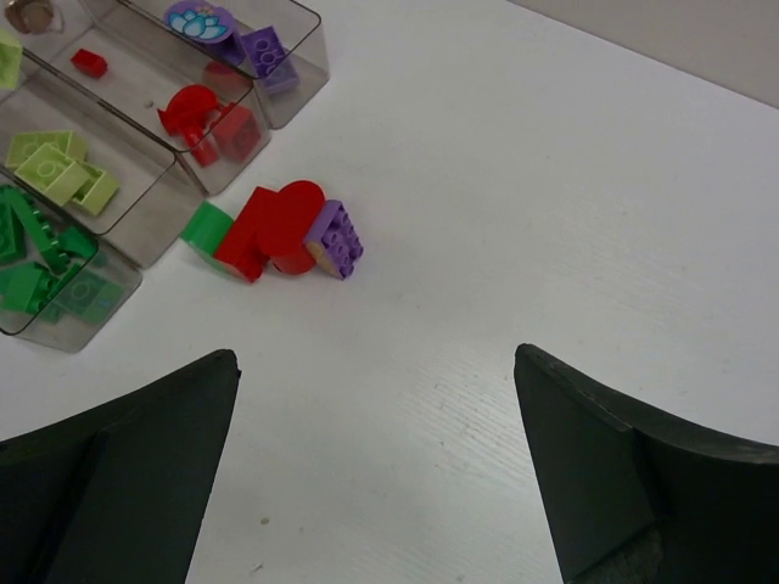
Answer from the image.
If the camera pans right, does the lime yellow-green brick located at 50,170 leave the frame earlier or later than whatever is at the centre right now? earlier
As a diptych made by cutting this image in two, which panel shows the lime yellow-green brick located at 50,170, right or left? left
